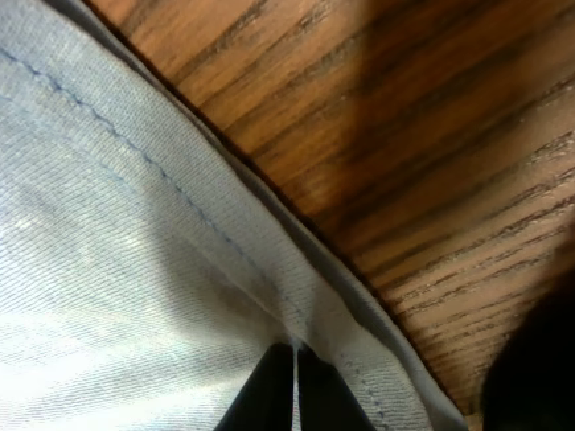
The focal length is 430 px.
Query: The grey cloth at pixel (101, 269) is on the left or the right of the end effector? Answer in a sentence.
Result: With respect to the fingers, the grey cloth at pixel (101, 269) is located on the left.
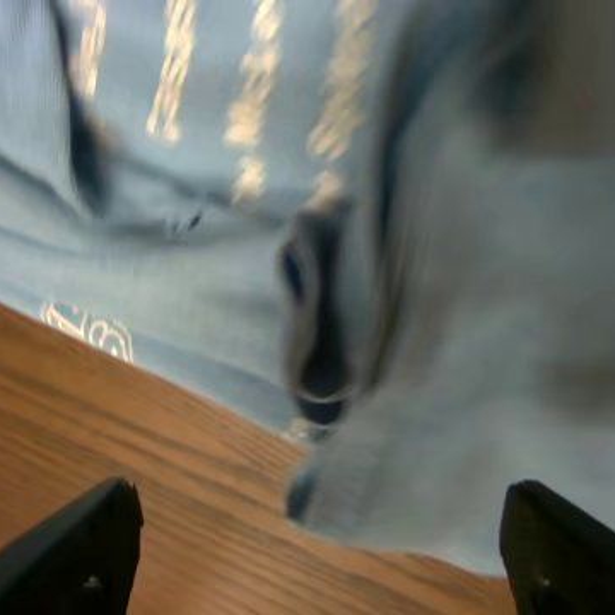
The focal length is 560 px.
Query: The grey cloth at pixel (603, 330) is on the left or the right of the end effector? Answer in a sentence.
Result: With respect to the fingers, the grey cloth at pixel (603, 330) is located on the right.
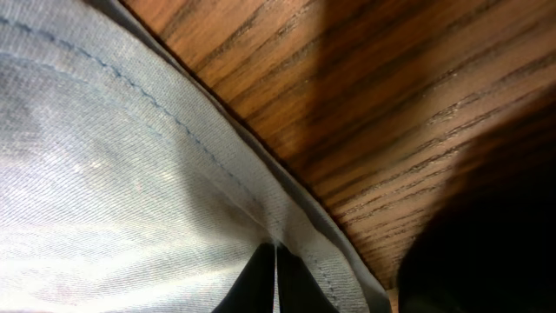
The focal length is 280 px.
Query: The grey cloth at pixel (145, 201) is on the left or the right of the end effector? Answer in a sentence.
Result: With respect to the fingers, the grey cloth at pixel (145, 201) is located on the left.
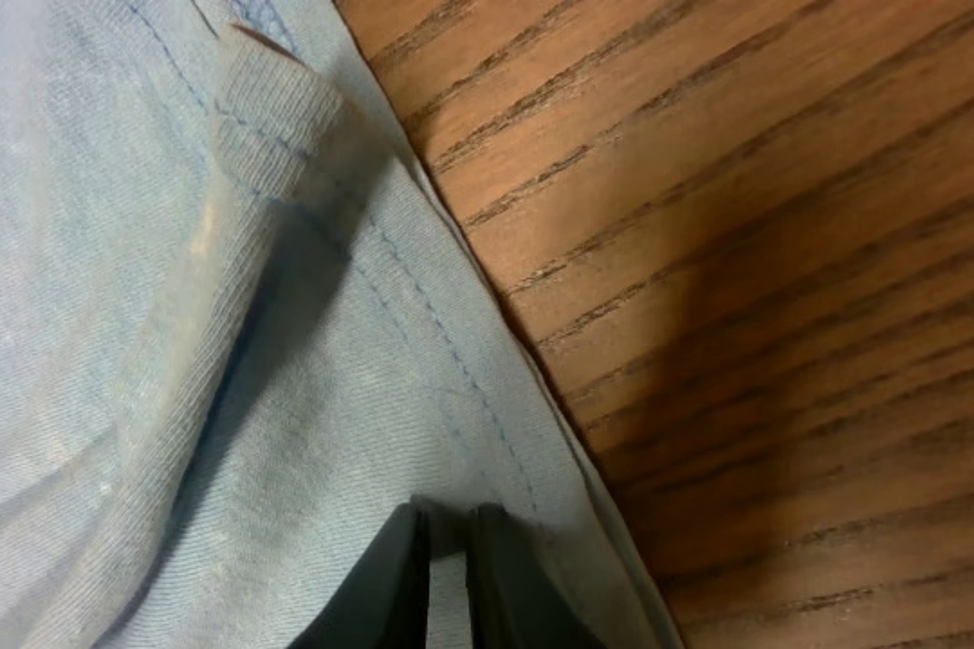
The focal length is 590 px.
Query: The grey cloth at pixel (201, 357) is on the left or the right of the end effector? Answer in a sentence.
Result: With respect to the fingers, the grey cloth at pixel (201, 357) is located on the left.
